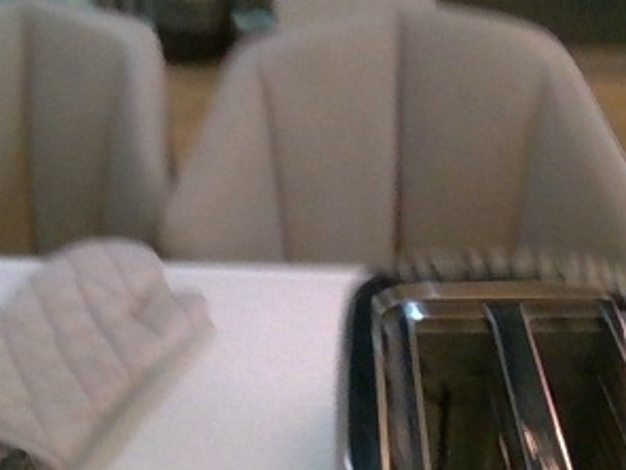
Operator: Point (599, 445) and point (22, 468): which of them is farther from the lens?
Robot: Point (599, 445).
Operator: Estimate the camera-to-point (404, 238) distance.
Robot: 0.967 m.
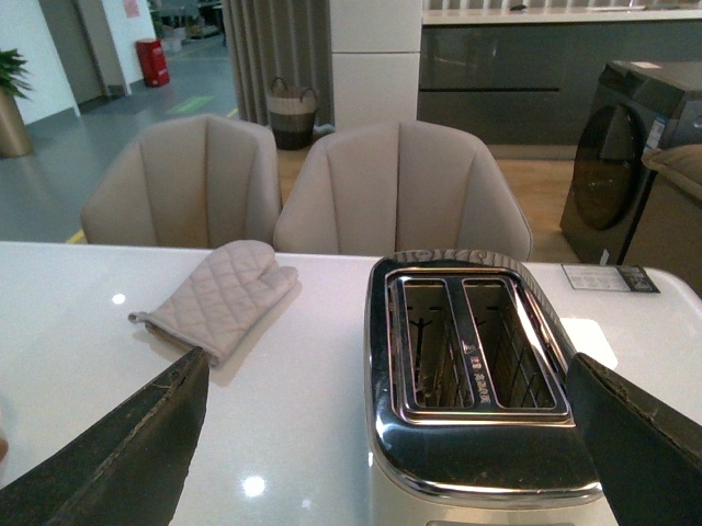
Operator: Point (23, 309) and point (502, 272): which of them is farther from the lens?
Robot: Point (23, 309).
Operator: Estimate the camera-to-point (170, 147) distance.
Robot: 0.988 m.
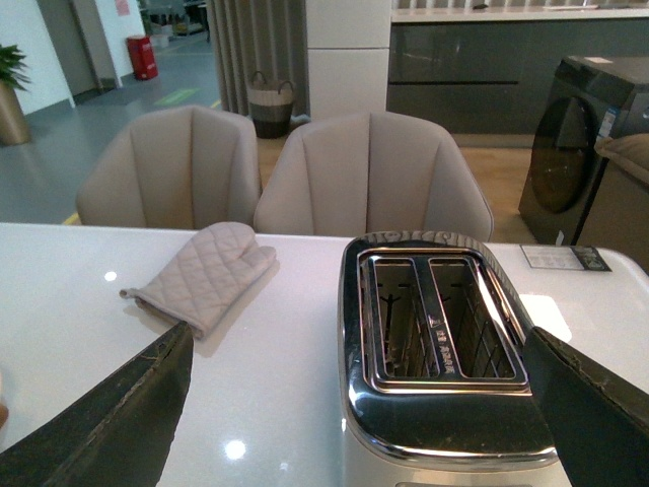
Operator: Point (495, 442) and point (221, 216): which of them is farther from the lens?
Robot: Point (221, 216).
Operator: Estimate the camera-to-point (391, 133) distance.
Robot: 0.894 m.
